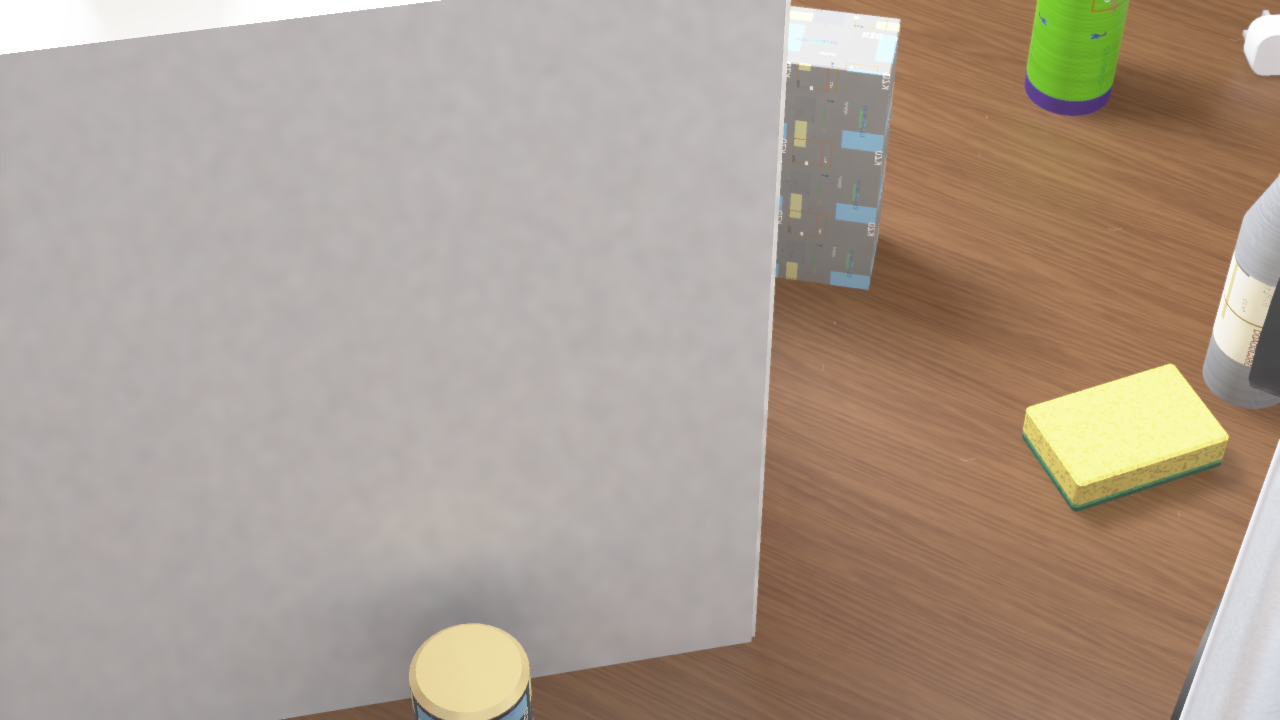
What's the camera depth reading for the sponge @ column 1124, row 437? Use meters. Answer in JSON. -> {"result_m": 1.40}
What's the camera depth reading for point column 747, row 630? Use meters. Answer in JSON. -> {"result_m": 1.32}
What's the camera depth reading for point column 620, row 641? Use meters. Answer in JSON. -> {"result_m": 1.30}
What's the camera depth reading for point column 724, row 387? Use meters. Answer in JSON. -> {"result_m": 1.15}
